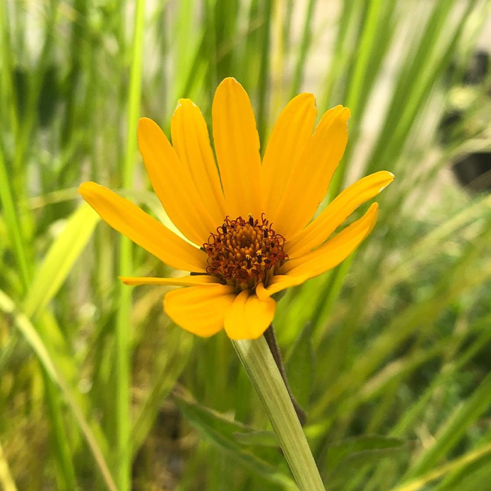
How wide must the gripper open to fit around the yellow petal seen at (237,148)? [centimeters] 0.9
is the yellow flower seen at (241,208) over 2 centimeters wide
Return a boolean. true
What is the longest measurement of the yellow petal seen at (237,148)? [centimeters] 2.8
